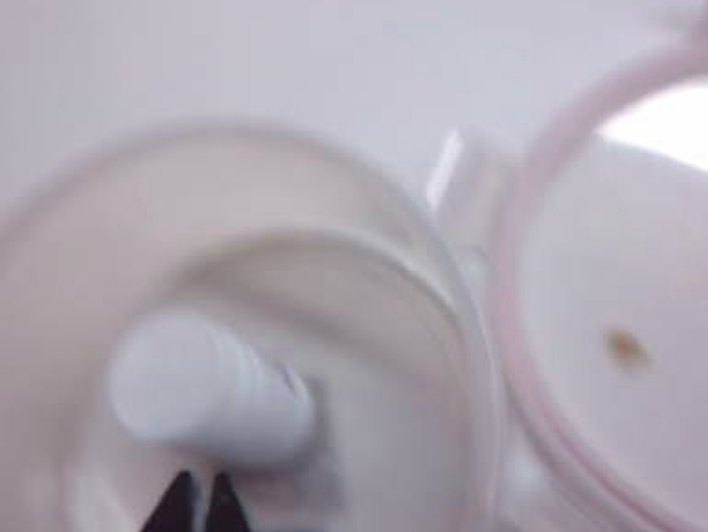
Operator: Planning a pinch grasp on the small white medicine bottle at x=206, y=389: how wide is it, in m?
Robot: Around 0.032 metres, I'd say.
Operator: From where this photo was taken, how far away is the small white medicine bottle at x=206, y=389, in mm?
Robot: It's 199 millimetres away.
